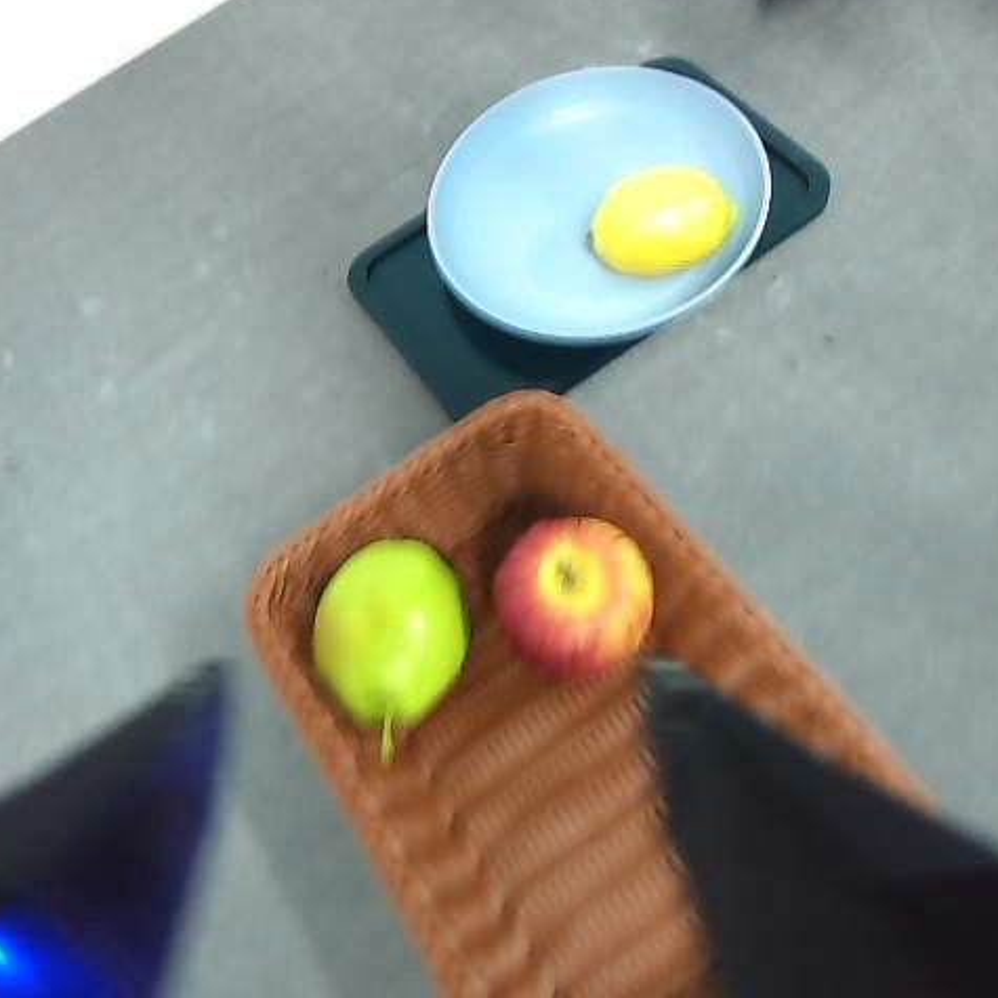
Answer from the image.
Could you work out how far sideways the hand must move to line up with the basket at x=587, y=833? Approximately 7.1 cm right.
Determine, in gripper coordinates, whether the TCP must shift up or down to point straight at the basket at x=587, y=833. The gripper should go down.
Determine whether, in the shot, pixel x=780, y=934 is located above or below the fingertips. In the shot, pixel x=780, y=934 is below the fingertips.
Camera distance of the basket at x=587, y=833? The depth is 44.7 cm.
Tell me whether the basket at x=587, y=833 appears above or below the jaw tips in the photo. The basket at x=587, y=833 appears below the jaw tips in the photo.
